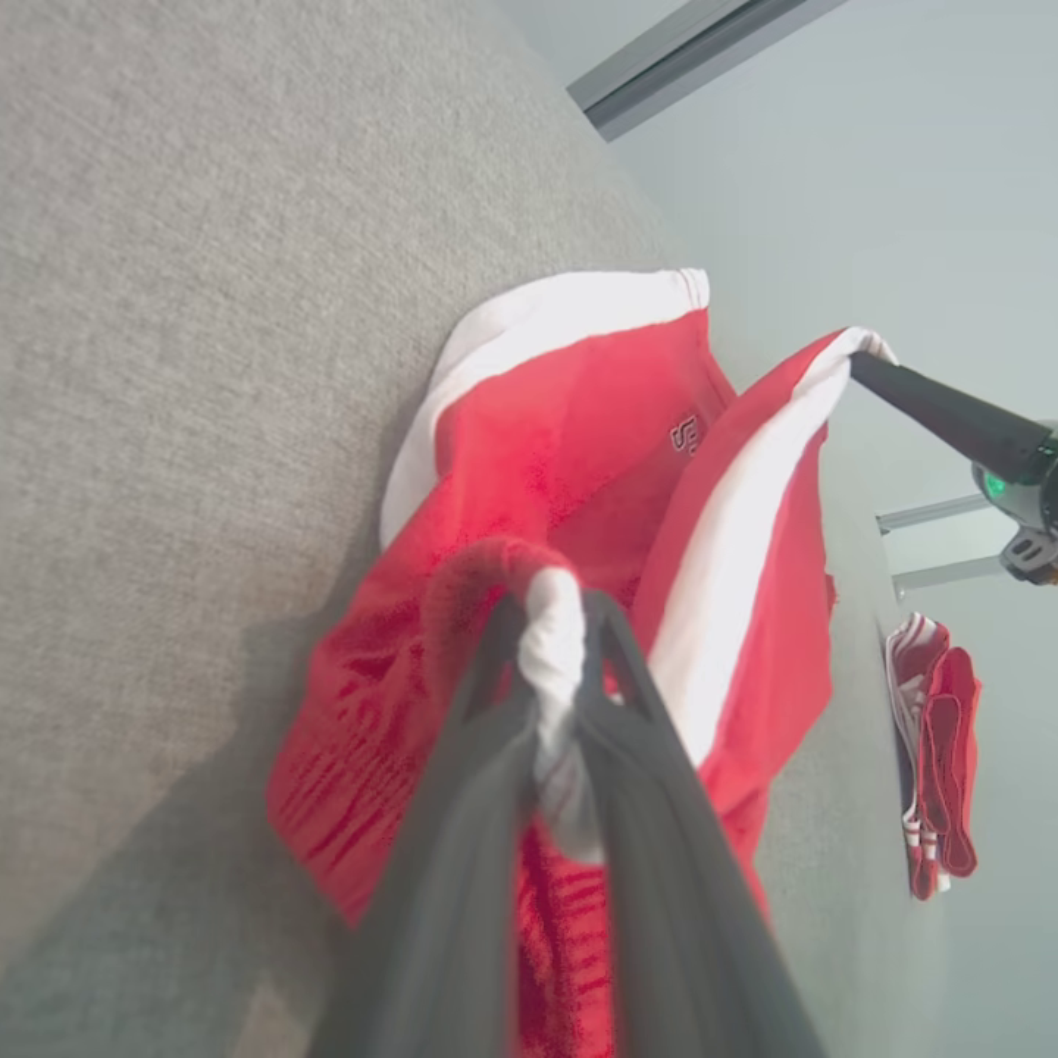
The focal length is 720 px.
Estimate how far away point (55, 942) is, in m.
0.09
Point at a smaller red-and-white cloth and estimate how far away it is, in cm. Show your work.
Location: (938, 750)
Endpoints: (927, 618), (954, 878)
Size in the image = sqrt((954 - 927)^2 + (878 - 618)^2) = 261 px
True size: about 17.1 cm
Distance = focal length * true size / size in the image = 720 * 17.1 / 261 = 47.2 cm
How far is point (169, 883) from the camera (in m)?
0.10
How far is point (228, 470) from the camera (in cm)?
12.5
